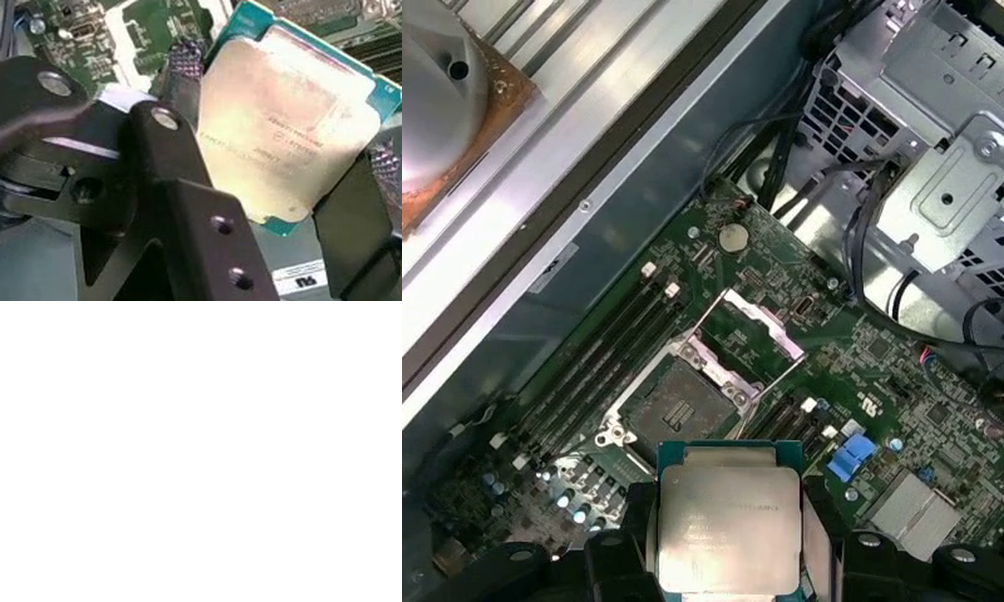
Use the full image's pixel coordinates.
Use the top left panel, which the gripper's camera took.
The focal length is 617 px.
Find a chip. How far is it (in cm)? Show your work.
Pixel: (300, 121)
Endpoints: (200, 77), (350, 167)
Size in pixels = √((350 - 200)² + (167 - 77)²) = 175 px
Actual size ≈ 4.3 cm
Distance from the camera = focal length × actual size / size in pixels = 617 × 4.3 / 175 = 15.2 cm
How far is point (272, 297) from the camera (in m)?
0.079
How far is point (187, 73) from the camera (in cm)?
13.4
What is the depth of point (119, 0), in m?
0.316
